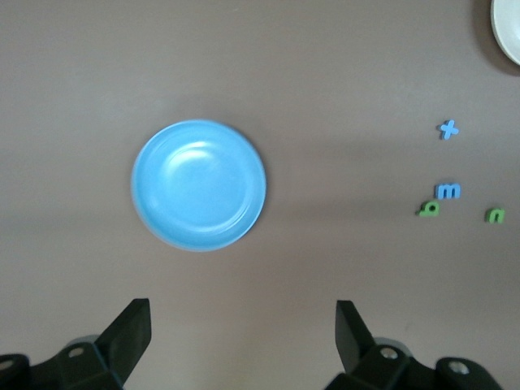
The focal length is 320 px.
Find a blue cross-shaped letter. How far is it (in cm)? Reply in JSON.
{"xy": [448, 129], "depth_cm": 48.7}
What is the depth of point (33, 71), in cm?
45.2
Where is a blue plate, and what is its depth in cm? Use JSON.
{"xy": [199, 175], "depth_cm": 49.0}
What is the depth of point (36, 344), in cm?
54.8
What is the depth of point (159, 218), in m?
0.493
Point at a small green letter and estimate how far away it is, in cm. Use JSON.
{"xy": [431, 207], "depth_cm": 52.1}
